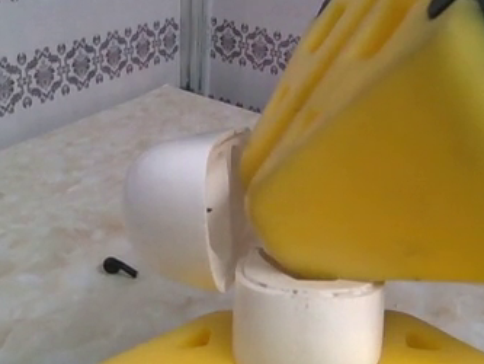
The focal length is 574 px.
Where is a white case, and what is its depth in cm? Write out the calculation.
Pixel: (283, 309)
Edge pixels: (234, 354), (377, 361)
Span in the image = √((377 − 234)² + (361 − 354)²) = 143 px
Real span ≈ 1.8 cm
Distance from the camera = focal length × real span ÷ span in the image = 574 × 1.8 ÷ 143 = 7.2 cm
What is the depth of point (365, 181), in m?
0.062
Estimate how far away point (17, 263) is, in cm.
50.0
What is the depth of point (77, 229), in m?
0.554
